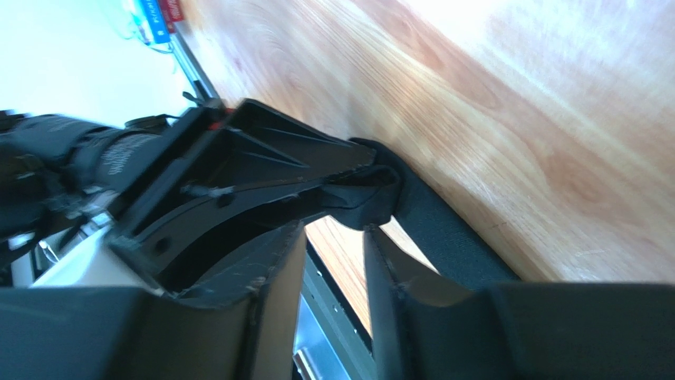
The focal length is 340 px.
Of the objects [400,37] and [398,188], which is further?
[398,188]

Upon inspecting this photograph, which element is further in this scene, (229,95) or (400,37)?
(229,95)

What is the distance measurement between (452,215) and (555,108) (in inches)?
2.63

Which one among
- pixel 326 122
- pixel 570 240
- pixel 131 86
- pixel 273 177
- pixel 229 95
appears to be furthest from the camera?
pixel 131 86

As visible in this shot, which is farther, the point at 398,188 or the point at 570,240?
the point at 398,188

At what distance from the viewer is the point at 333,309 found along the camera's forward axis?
1.274 ft

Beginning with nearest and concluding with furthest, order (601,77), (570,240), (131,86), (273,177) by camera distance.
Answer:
(601,77)
(570,240)
(273,177)
(131,86)

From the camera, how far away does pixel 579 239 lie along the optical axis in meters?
0.109

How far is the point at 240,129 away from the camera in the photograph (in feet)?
0.608

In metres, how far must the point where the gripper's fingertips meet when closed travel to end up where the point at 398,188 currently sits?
0.047

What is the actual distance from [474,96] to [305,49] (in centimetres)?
13.2

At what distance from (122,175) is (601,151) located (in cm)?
18.6

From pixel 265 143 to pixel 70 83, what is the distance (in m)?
0.567

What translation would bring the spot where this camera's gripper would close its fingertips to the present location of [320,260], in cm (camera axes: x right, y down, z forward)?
(-1.3, 6.1, 22.1)

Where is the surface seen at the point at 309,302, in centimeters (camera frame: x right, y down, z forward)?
(-3.3, 15.4, 46.1)

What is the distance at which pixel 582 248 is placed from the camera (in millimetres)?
109

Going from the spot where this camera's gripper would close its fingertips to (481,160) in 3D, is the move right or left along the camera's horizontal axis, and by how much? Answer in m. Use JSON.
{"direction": "right", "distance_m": 0.058}

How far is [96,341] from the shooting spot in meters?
0.031

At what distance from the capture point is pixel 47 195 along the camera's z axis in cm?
18.0

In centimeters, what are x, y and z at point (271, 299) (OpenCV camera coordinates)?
(-1.3, 2.3, 7.2)

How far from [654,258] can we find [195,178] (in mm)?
168

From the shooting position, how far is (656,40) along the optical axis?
0.076m

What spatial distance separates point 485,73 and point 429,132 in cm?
3.8

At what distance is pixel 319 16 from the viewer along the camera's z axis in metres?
0.190

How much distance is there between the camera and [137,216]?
0.141 metres

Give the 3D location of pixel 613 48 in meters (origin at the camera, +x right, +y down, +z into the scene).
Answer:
(0.069, -0.035, 0.083)

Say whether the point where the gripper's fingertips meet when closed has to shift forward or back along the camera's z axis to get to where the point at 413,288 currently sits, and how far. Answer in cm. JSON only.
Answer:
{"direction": "back", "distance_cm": 7.4}
